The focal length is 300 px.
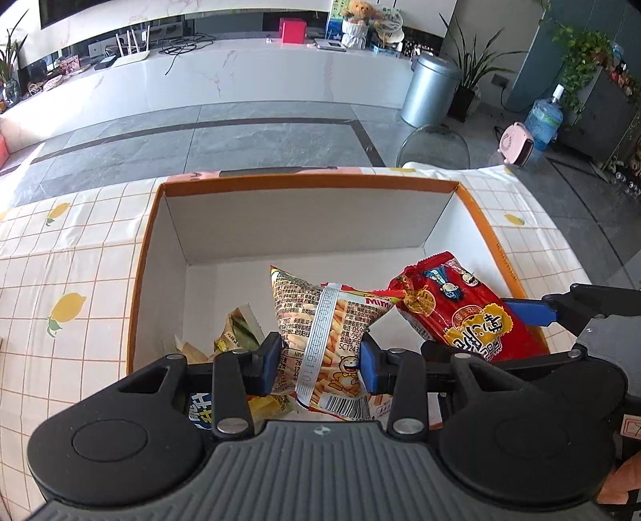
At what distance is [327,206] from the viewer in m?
0.281

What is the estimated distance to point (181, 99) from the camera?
123.1 cm

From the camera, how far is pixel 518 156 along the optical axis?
135.1cm

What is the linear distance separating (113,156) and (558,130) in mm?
3061

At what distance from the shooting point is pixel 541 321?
0.574ft

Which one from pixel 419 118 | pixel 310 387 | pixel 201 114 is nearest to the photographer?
pixel 310 387

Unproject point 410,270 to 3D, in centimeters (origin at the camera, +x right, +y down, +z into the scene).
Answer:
(6.3, 0.3, 21.0)

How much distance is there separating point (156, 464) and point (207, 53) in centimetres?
155.2

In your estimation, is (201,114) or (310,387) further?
(201,114)

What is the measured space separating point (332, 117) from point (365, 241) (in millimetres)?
1233

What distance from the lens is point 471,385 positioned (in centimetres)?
7.4

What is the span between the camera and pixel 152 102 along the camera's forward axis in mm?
1187

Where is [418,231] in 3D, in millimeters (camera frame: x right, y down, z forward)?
(114, -42, 341)

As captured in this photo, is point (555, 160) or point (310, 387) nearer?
point (310, 387)

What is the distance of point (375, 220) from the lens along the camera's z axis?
31.0cm

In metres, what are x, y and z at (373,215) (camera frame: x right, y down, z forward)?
(0.053, -0.054, 0.303)

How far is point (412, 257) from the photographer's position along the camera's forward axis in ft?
1.166

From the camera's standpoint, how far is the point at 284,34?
3.897 feet

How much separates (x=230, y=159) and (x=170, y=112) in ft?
1.906

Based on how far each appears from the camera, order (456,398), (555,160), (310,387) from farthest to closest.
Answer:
(555,160) → (310,387) → (456,398)

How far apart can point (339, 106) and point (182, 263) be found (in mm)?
1454

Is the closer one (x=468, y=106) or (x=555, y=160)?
(x=468, y=106)

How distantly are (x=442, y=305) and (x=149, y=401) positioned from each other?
178 mm
